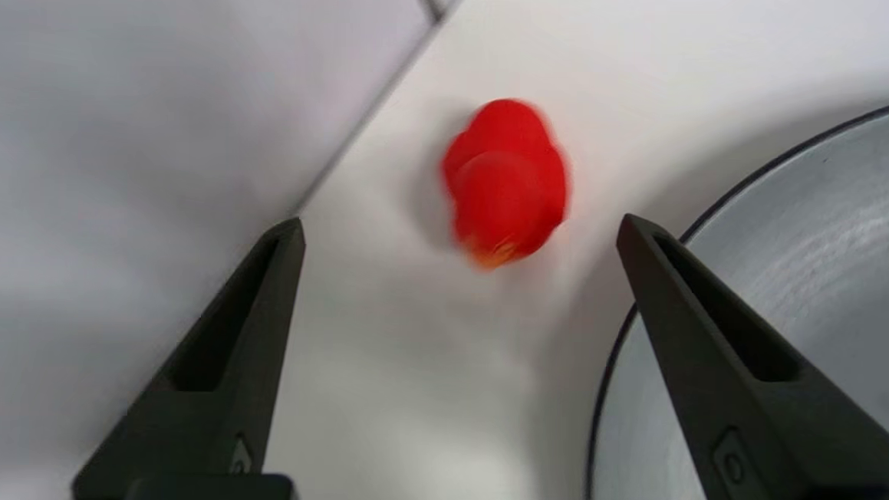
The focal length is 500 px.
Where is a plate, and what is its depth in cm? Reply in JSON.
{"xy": [813, 296], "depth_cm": 14.5}
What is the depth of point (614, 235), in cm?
17.1
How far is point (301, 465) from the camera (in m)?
0.189
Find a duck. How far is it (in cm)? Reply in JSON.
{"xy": [505, 181], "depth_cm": 14.2}
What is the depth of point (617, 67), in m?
0.181
